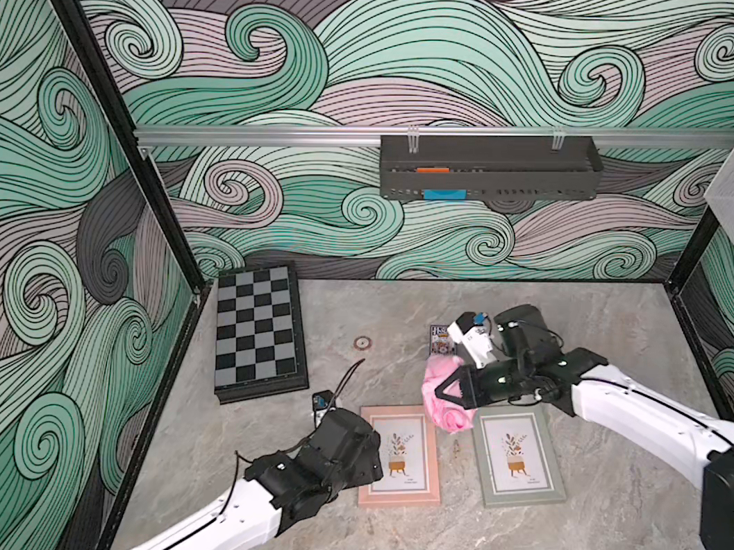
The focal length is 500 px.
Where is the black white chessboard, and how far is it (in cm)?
(260, 344), 107.0 cm
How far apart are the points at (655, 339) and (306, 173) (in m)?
0.852
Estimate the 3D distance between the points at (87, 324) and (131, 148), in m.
0.358
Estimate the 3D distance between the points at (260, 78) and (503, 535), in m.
0.910
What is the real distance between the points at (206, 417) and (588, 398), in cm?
74.6
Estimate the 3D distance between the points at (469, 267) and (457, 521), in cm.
61.2
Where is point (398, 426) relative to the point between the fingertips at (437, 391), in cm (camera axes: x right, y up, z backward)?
-6.9, -8.6, -13.8
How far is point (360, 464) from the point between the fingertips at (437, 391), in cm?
18.1
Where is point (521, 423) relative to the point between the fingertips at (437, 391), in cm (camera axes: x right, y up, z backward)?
16.7, -7.8, -12.5
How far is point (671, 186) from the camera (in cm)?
108.5
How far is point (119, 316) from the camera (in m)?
0.961
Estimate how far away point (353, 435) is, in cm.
63.9
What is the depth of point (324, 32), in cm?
84.8
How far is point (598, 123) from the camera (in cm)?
96.9
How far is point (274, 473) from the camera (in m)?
0.583
